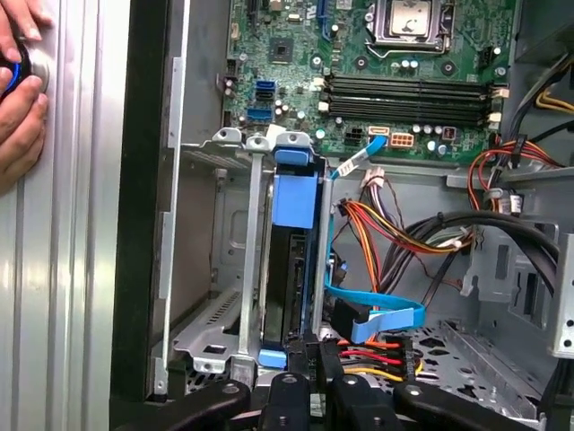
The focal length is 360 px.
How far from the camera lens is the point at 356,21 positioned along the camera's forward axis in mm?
318

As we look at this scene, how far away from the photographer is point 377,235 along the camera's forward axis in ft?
1.06

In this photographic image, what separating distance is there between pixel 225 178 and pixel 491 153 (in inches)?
9.59

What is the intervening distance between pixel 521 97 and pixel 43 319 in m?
0.52

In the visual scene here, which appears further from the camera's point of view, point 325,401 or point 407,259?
point 407,259

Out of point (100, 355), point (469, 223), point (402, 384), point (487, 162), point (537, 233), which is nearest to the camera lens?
point (402, 384)

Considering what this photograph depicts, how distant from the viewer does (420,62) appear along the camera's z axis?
1.032 feet

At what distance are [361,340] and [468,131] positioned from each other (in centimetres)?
25.5

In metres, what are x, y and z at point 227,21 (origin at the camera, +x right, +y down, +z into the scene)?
(-0.056, -0.186, 0.329)

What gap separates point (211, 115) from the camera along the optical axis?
11.93 inches

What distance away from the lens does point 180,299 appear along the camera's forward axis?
0.840 ft

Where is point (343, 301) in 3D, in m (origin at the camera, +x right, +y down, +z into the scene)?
(0.023, 0.033, 0.146)

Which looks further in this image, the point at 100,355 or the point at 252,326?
the point at 100,355

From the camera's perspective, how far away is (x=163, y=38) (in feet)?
0.56

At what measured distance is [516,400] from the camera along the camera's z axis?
0.668 ft

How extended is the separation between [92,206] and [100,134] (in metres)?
0.07

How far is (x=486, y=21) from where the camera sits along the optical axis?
30.9 centimetres

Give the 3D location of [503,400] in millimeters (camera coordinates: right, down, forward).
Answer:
(130, 108, 211)

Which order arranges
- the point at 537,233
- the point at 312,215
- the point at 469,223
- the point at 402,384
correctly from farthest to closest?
the point at 469,223
the point at 537,233
the point at 312,215
the point at 402,384

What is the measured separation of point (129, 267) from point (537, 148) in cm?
30.4

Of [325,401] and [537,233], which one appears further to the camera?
[537,233]

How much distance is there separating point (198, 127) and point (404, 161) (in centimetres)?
18.6

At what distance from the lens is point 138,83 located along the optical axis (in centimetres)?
17.3
